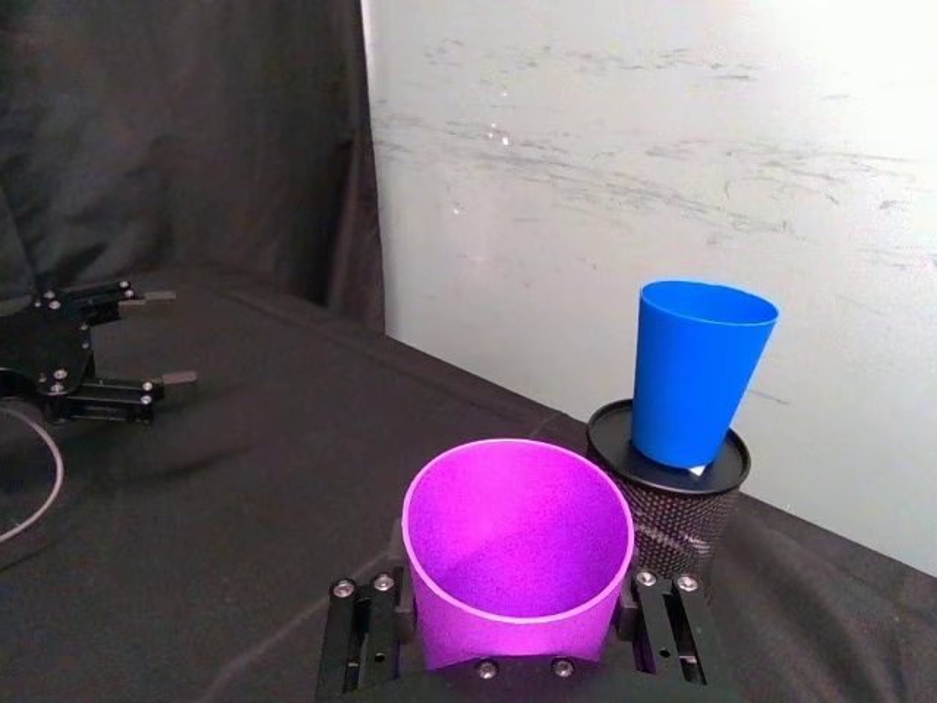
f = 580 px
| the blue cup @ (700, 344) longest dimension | 9.5 cm |
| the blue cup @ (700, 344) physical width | 5.1 cm |
